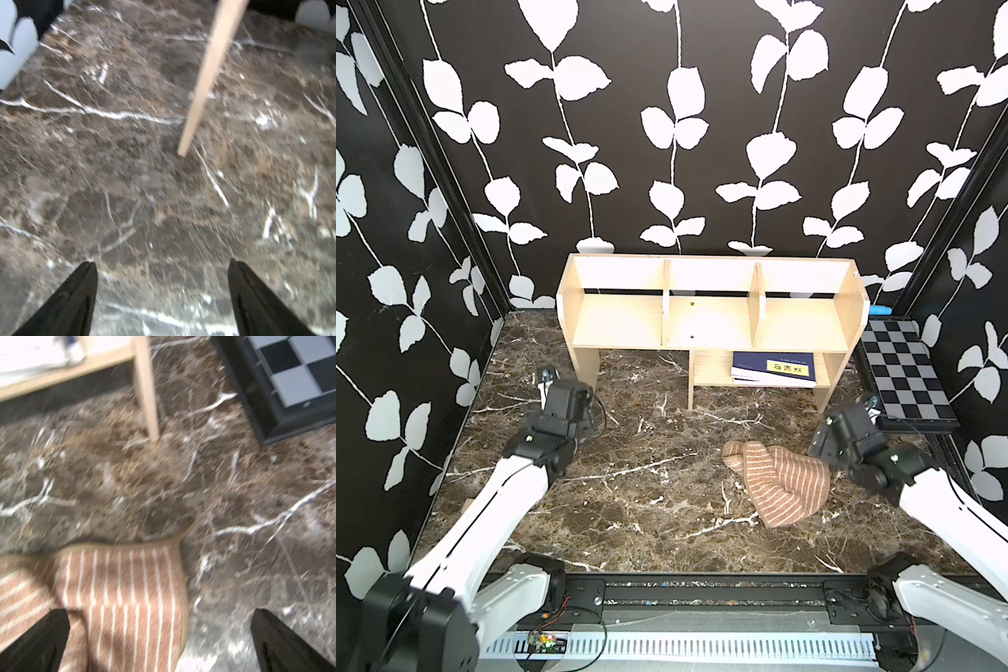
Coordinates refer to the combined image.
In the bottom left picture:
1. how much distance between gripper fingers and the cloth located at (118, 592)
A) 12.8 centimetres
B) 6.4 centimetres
A
